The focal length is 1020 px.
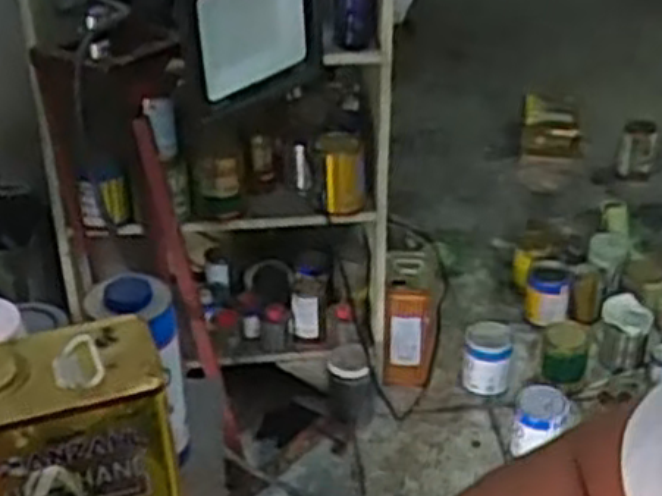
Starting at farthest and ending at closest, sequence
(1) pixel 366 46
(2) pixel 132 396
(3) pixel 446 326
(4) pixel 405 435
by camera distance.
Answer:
(3) pixel 446 326
(4) pixel 405 435
(1) pixel 366 46
(2) pixel 132 396

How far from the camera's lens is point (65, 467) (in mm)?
808

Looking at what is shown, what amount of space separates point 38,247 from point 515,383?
3.481 ft

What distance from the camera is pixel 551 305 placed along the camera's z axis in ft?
8.10

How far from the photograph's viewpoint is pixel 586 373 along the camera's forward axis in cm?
229.3

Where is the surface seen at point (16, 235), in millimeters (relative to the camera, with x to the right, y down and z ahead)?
(-612, -23, 2010)

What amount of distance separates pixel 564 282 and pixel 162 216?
3.878 ft

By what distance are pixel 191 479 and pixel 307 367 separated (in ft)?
3.65

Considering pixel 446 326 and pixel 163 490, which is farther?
pixel 446 326

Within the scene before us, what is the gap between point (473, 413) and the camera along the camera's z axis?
2211 millimetres

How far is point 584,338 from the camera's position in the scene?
7.656 ft

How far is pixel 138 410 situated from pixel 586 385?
1.60 metres

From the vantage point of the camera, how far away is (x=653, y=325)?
91.78 inches

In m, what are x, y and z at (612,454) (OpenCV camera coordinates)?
(0.117, 0.086, 0.420)

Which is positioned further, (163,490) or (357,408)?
(357,408)

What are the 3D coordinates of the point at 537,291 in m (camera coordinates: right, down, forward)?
(0.524, 0.110, 2.579)

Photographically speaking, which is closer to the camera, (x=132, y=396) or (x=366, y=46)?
(x=132, y=396)

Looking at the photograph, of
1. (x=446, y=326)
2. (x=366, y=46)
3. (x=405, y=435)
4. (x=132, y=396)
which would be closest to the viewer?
(x=132, y=396)

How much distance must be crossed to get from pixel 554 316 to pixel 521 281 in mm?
172

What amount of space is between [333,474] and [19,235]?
2.558ft

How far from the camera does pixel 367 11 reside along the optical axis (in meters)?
1.85

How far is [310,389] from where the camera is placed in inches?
87.57

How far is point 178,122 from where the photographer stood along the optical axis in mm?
1820
